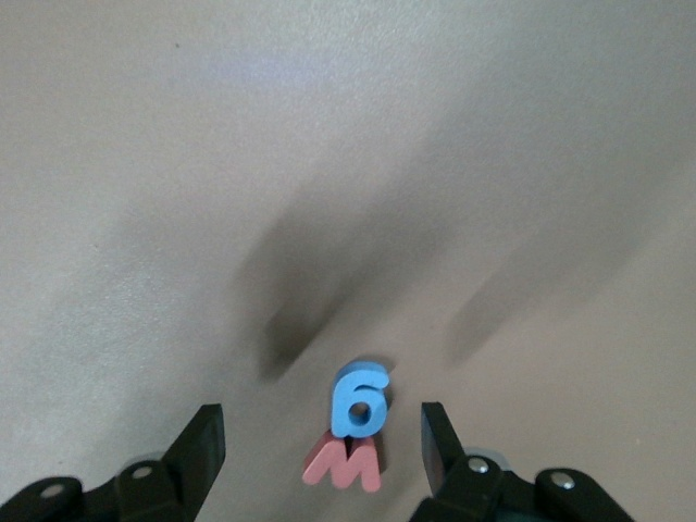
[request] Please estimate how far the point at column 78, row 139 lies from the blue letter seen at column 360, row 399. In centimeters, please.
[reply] 14.7cm
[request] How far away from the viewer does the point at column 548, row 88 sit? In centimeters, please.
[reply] 16.0cm
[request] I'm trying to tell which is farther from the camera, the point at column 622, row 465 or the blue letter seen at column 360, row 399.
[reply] the point at column 622, row 465
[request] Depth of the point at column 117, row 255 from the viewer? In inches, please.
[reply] 6.3in
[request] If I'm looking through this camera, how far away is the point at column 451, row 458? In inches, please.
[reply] 4.6in
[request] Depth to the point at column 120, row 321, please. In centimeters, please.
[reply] 16.7cm
